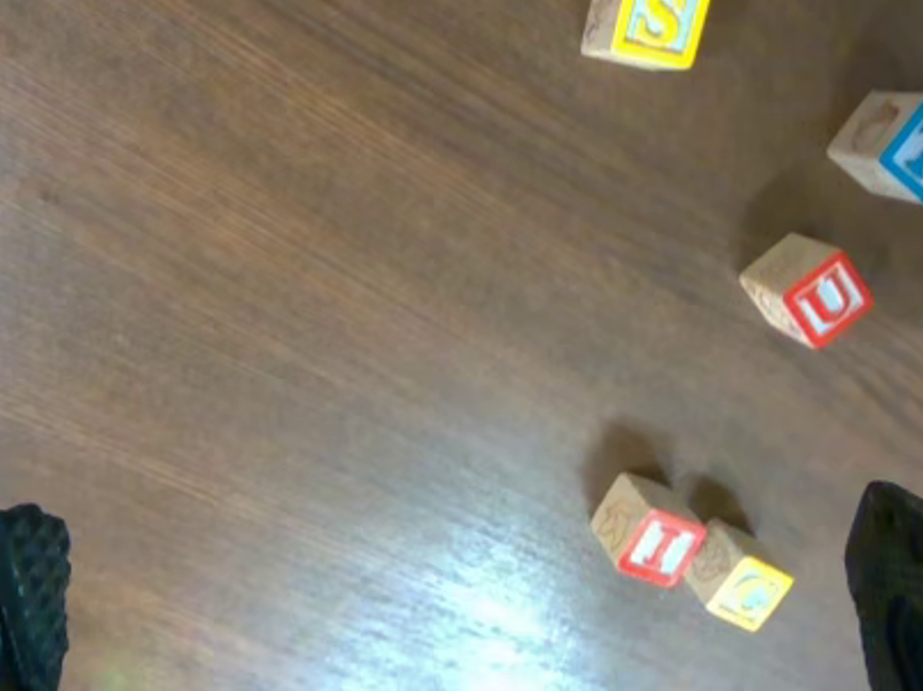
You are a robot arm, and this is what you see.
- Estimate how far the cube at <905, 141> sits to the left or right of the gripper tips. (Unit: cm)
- Something like 17.4 centimetres right.
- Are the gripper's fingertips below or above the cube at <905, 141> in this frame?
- The gripper's fingertips appear below the cube at <905, 141> in the frame.
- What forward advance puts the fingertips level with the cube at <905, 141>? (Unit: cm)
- 19.7 centimetres from the fingertips.
